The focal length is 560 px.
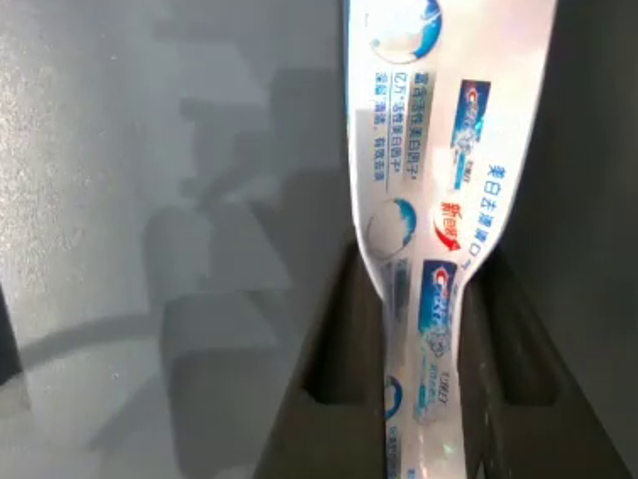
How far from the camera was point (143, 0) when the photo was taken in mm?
141

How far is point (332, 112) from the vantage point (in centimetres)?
15.7

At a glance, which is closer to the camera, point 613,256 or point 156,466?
point 156,466

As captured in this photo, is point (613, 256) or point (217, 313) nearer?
point (217, 313)

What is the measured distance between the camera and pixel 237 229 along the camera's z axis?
0.15 metres

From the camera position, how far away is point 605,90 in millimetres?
188

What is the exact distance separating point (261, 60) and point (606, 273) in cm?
14.2

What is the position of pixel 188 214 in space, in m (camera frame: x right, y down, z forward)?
(-0.034, -0.006, 0.148)

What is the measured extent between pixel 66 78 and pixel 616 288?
190 mm

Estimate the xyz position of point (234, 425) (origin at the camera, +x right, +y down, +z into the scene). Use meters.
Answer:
(-0.023, 0.053, 0.156)

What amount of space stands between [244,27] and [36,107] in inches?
2.13

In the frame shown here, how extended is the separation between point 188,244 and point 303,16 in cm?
6.9

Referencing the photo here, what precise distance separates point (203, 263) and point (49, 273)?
3.6 centimetres

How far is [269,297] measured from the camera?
15.7 centimetres

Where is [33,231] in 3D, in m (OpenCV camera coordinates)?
(-0.067, -0.002, 0.136)

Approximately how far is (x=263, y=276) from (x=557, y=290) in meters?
0.10

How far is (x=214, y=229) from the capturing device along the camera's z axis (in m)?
0.15

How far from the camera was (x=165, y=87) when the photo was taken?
5.68 inches

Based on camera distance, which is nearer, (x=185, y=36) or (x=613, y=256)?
(x=185, y=36)

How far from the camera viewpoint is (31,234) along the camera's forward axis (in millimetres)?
136

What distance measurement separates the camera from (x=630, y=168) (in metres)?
0.19
